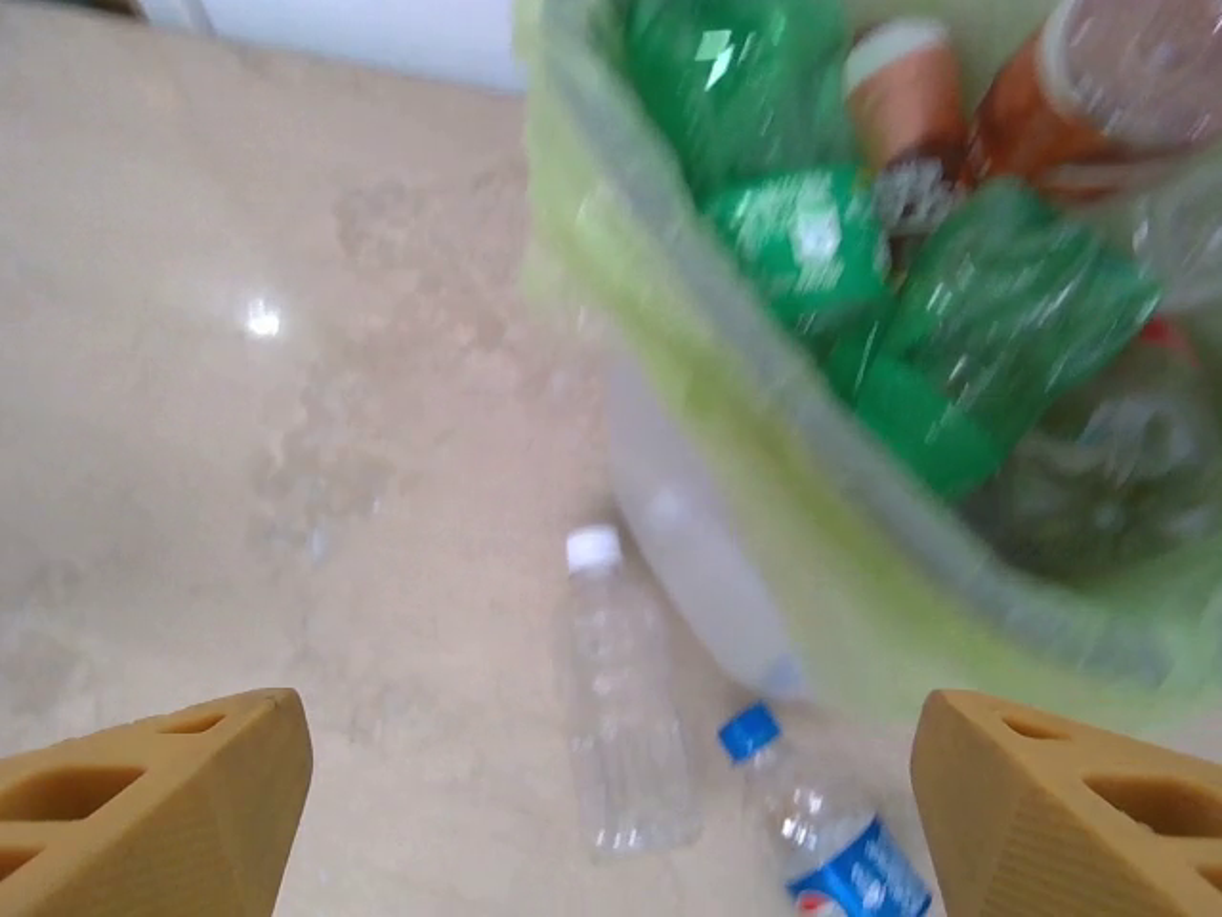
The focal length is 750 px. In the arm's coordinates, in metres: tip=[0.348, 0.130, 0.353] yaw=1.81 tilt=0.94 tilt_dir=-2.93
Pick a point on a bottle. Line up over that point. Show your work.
Bottle: at (638, 801)
Where the gripper would land: (586, 806)
Offset right in the image ≈ 0.028 m
Offset up in the image ≈ 0.004 m
Image right, in the arm's axes = (cos(yaw), sin(yaw)) = (cos(1.81), sin(1.81)) = (-0.237, 0.972)
Image up, in the arm's axes = (-sin(yaw), cos(yaw)) = (-0.972, -0.237)
Move = offset right × image right + offset up × image up = 0.028 × (-0.237, 0.972) + 0.004 × (-0.972, -0.237) = (-0.011, 0.026) m
Goal = tip + move = (0.348, 0.130) + (-0.011, 0.026) = (0.337, 0.156) m
Distance to move = √((-0.011)² + 0.026²) = 0.028 m
Already lined up (within 0.02 m)? 0.028 ≥ 0.02, so no
